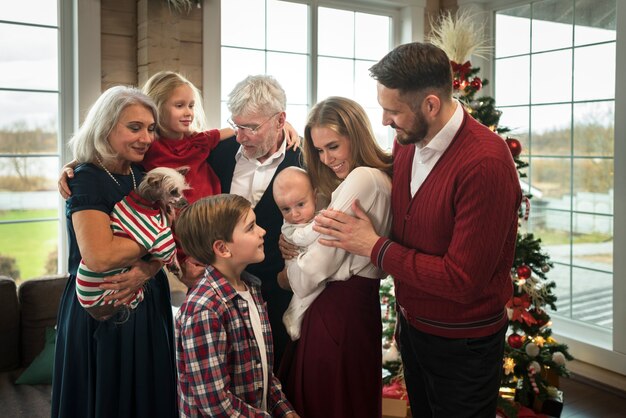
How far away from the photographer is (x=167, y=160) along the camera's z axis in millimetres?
2227

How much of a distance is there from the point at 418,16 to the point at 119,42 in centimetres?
234

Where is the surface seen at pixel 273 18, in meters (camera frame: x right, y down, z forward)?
(-0.27, -1.30, 4.40)

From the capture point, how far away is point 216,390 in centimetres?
176

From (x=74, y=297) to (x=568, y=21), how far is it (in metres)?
3.69

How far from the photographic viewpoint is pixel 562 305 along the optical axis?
445 centimetres

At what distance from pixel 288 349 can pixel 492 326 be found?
0.69 m

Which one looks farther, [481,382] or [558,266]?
[558,266]

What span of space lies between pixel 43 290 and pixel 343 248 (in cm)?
210

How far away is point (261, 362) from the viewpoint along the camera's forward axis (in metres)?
1.94

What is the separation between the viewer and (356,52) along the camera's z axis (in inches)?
189

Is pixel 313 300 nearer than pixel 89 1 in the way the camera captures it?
Yes

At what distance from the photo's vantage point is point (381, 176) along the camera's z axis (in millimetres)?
2070

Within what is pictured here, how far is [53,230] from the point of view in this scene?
3697 millimetres

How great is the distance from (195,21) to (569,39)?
2.47 meters

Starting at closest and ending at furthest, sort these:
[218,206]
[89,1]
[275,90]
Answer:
1. [218,206]
2. [275,90]
3. [89,1]

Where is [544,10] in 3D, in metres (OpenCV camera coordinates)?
(1.61, -1.38, 4.49)

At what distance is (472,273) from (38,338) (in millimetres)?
2528

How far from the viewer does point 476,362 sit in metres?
1.94

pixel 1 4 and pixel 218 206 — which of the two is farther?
pixel 1 4

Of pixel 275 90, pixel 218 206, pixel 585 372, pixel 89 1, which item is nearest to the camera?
pixel 218 206

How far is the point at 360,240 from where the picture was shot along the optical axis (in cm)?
192

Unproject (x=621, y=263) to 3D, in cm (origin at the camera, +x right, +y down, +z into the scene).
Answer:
(189, 33, 396)
